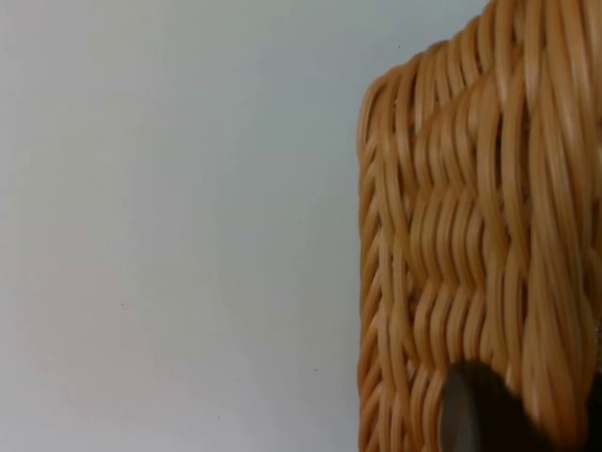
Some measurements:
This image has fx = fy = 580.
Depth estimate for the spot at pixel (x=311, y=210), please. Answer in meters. About 0.289 m.
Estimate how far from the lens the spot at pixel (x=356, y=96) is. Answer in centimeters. The camera is 30.8 cm from the spot at pixel (x=356, y=96).
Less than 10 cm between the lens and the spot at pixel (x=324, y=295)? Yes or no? No
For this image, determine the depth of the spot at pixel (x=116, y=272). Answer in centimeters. 23.6 cm from the camera.
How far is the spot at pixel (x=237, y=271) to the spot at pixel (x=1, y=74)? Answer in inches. Roughly 4.8 in.
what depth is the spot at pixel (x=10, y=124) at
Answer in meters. Its depth is about 0.218 m.
